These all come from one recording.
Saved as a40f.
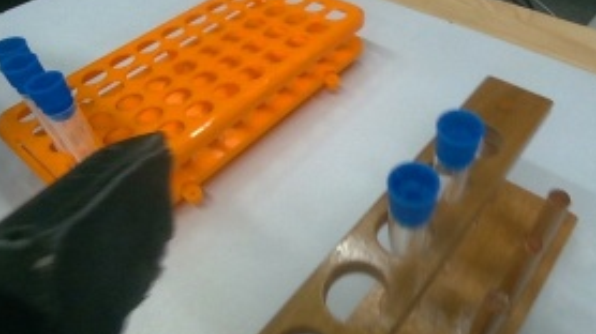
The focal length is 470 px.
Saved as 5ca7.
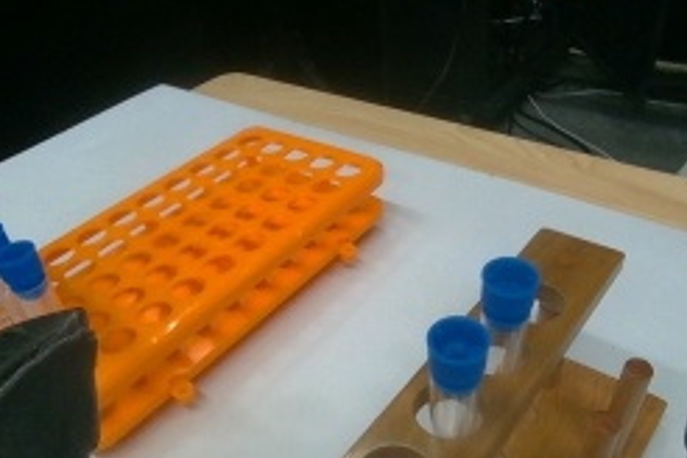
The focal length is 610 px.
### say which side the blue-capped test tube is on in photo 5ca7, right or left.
right

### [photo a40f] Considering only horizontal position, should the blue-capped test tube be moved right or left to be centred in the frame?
left

